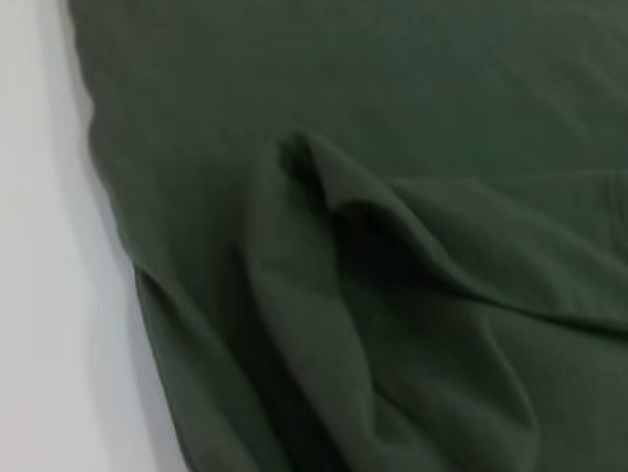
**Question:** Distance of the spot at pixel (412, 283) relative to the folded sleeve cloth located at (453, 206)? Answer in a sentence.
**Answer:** The estimated distance from the spot at pixel (412, 283) to the folded sleeve cloth located at (453, 206) is 4.5 centimeters.

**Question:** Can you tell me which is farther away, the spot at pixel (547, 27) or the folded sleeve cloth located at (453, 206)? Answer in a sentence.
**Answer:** When the spot at pixel (547, 27) and the folded sleeve cloth located at (453, 206) are compared by camera distance, the farther is the spot at pixel (547, 27).

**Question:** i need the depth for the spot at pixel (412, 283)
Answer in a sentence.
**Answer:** The camera is separated from the spot at pixel (412, 283) by 26.4 centimeters.

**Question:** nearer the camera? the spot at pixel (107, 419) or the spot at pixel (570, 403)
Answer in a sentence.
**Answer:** Of the spot at pixel (107, 419) and the spot at pixel (570, 403), the shallower in depth is the spot at pixel (107, 419).

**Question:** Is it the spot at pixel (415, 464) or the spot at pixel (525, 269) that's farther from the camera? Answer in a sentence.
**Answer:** Of the spot at pixel (415, 464) and the spot at pixel (525, 269), the one sitting further away is the spot at pixel (525, 269).

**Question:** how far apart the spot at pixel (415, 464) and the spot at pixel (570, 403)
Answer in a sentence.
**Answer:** As the crow flies, the spot at pixel (415, 464) to the spot at pixel (570, 403) is 6.4 centimeters.

